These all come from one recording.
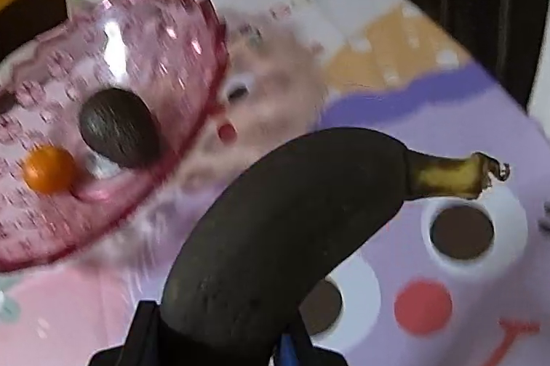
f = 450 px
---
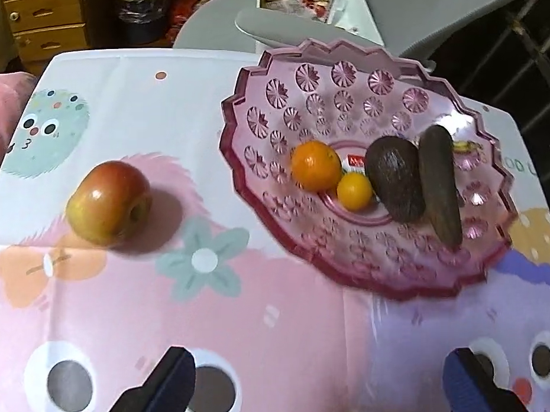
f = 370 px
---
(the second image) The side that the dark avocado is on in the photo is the right.
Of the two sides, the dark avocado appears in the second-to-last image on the left.
